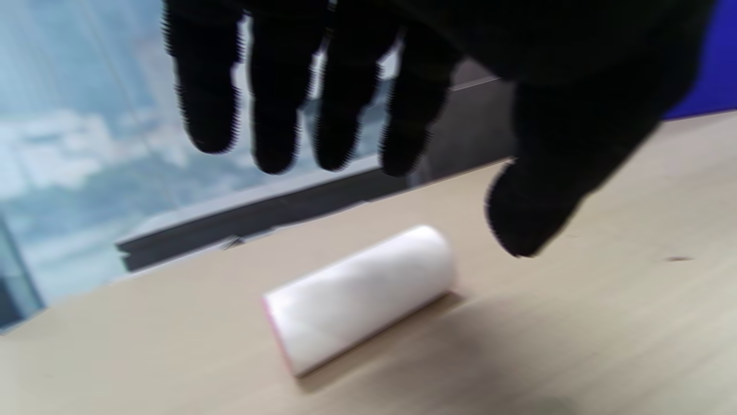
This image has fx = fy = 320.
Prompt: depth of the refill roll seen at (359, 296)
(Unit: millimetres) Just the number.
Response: 161

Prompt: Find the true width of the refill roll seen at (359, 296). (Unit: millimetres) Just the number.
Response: 41

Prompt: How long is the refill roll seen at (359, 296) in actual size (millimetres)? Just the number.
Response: 101

